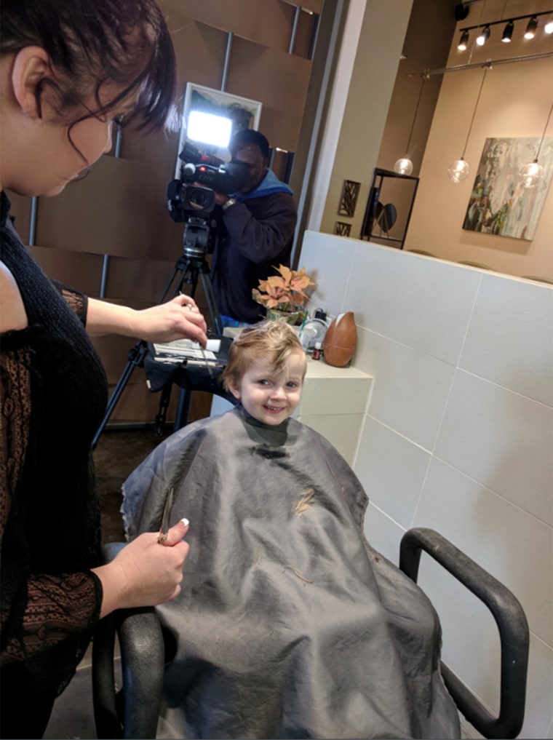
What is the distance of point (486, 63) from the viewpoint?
4176mm

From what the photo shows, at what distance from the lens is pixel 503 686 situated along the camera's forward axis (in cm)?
94

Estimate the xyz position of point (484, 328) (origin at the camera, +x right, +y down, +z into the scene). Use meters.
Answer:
(0.64, -0.13, 1.49)

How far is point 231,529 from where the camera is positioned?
1144 millimetres

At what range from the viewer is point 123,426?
8.73 feet

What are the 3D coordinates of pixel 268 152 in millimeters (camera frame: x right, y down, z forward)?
(-34, -971, 2186)

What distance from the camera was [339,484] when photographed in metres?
1.34

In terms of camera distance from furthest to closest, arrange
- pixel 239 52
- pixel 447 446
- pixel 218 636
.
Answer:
pixel 239 52, pixel 447 446, pixel 218 636

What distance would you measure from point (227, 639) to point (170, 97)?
0.91 m

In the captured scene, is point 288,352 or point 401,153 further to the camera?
point 401,153

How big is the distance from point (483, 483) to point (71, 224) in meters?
1.99

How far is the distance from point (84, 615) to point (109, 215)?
2071mm

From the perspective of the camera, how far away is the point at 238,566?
3.56 feet

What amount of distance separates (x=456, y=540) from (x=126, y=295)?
1.83 meters

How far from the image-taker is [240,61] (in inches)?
89.8

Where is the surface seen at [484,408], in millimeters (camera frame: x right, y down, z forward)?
(634, 117, 1490)

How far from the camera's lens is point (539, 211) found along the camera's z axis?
13.2 feet

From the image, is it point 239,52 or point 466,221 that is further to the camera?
point 466,221

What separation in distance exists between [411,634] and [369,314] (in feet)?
3.84

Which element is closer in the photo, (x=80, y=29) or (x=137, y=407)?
(x=80, y=29)

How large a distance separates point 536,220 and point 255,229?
306 cm

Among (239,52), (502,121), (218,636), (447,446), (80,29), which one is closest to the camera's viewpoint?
(80,29)

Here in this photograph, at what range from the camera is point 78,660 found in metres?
0.61
